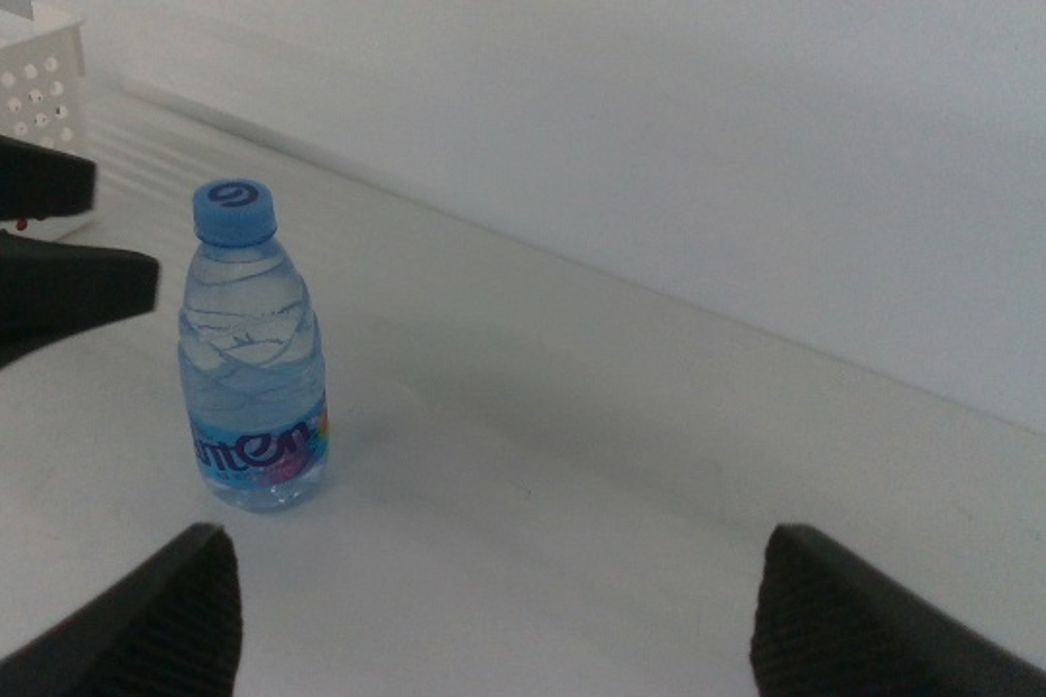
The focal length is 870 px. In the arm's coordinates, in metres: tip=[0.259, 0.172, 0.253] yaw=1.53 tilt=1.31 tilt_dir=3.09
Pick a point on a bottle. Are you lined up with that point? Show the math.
Bottle: pixel (254, 368)
Going straight down, the gripper lands: below the image
Offset right in the image: about -0.090 m
Offset up in the image: about 0.225 m
Image right, in the arm's axes = (cos(yaw), sin(yaw)) = (cos(1.53), sin(1.53)) = (0.041, 0.999)
Image up, in the arm's axes = (-sin(yaw), cos(yaw)) = (-0.999, 0.041)
Move = offset right * image right + offset up * image up = -0.090 * (0.041, 0.999) + 0.225 * (-0.999, 0.041) = (-0.228, -0.081) m
Goal = tip + move = (0.259, 0.172) + (-0.228, -0.081) = (0.031, 0.091) m
Length of the move = sqrt((-0.228)^2 + (-0.081)^2) = 0.242 m
Lined up (within 0.02 m)? 0.242 >= 0.02, so no
